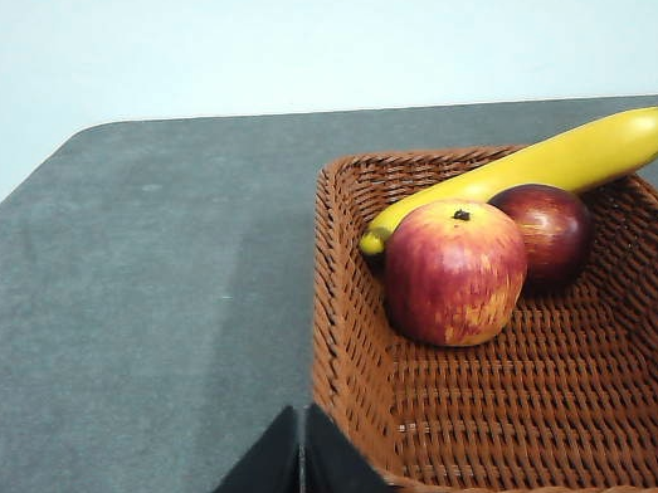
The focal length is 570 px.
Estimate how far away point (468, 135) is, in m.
0.609
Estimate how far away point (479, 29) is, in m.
0.659
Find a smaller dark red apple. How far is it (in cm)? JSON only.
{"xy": [551, 215], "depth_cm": 30.6}
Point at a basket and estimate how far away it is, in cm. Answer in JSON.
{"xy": [540, 438], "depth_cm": 25.2}
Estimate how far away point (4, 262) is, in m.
0.425
